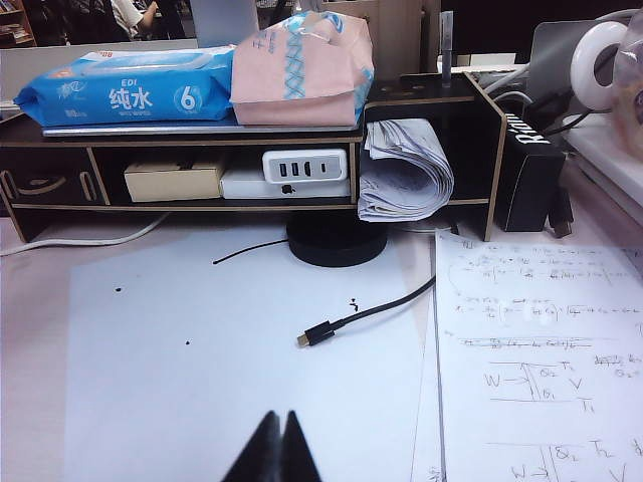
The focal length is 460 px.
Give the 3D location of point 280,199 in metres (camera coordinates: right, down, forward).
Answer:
(-0.045, -0.039, 0.442)

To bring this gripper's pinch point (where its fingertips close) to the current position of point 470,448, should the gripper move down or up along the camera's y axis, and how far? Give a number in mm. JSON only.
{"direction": "down", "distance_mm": 76}

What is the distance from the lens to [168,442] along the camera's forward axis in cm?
26.5

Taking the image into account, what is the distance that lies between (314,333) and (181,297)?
13.0 centimetres

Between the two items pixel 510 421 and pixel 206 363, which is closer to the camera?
pixel 510 421

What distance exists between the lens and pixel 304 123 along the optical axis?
0.39m

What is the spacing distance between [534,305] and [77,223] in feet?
1.54

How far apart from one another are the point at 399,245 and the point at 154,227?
0.26 m

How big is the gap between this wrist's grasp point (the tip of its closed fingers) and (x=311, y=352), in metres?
0.23

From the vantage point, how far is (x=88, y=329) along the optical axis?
1.163ft

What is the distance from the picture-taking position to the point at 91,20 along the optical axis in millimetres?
3078

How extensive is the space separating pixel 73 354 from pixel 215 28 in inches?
14.39

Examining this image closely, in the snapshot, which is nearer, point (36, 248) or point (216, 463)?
point (216, 463)

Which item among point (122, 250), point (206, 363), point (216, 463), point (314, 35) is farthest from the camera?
point (122, 250)

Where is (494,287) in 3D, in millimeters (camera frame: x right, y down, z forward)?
(137, 39, 373)

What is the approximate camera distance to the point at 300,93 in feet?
1.23

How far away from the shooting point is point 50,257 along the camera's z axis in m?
0.45

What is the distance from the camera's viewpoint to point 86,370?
318 millimetres

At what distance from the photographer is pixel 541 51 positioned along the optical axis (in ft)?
1.88

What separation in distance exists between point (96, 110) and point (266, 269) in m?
0.21

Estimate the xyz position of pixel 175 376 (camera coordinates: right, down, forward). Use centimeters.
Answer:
(-10.2, 9.2, 30.9)

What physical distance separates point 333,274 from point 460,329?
0.12 metres

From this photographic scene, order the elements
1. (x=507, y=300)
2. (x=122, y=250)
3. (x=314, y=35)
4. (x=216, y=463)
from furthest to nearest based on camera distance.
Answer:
1. (x=122, y=250)
2. (x=314, y=35)
3. (x=507, y=300)
4. (x=216, y=463)

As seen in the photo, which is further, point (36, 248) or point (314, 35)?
point (36, 248)

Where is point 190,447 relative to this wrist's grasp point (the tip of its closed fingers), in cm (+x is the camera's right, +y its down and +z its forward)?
(-6.9, 8.1, 16.6)

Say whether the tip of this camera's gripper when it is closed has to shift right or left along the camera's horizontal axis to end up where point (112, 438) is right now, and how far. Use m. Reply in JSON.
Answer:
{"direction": "left", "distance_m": 0.117}

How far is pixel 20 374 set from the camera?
317 mm
